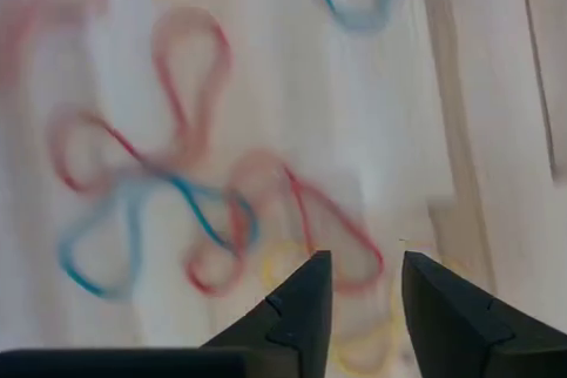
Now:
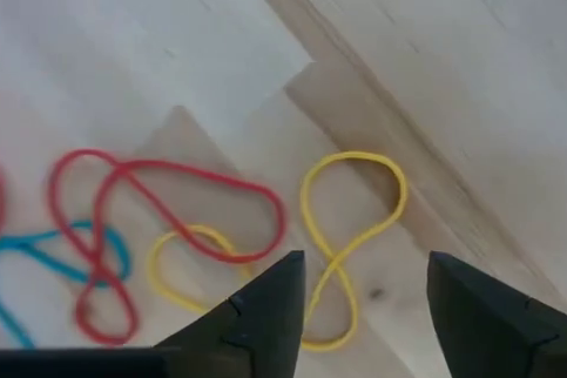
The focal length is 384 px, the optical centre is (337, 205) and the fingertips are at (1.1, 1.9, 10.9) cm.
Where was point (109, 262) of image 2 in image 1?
[246, 236]
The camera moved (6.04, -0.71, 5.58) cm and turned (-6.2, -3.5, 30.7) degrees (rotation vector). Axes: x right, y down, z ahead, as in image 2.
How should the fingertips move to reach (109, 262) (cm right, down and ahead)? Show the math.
In image 1: (246, 236)
Lens distortion: small
Without the rotation = (246, 236) rotated by (6.2, 3.5, -30.7) degrees = (287, 231)
Disparity in x = 287 - 109 = 178 px
Pixels from centre = 287 - 337 = -50 px
Depth = (focal length * move right - pixels from centre * move ahead) / disparity = (384 * 6.04 - (-50) * 5.58) / 178 = (2319.36 - (-279)) / 178 = 2598.36 / 178 = 14.6 cm
Right of the camera = (x - centre x) * depth / focal length = (109 - 337) * 14.6 / 384 = -8.7 cm
Down from the camera = (y - centre y) * depth / focal length = (262 - 205) * 14.6 / 384 = 2.2 cm
From the fingertips = (right, down, depth) - fingertips = (-8.7, 2.2, 14.6) - (1.1, 1.9, 10.9) = (-9.8, 0.3, 3.7) cm
Would the fingertips close on that exact spot? no
